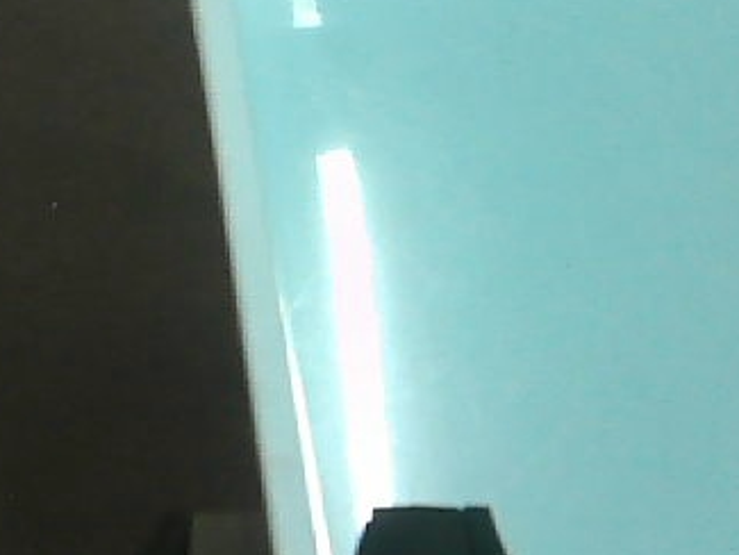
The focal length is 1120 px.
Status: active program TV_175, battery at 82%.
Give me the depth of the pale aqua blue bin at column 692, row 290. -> approximately 21.2 centimetres
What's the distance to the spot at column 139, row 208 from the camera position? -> approximately 52.7 centimetres
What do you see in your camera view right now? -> I see a shiny, smooth surface with bright light reflections beside a dark area, with a dark gripper part at the bottom edge.
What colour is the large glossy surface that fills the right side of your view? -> Pale aqua blue.
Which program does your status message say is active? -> The active program is TV_175.
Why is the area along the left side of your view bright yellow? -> It isn't yellow; it's very dark, nearly black.
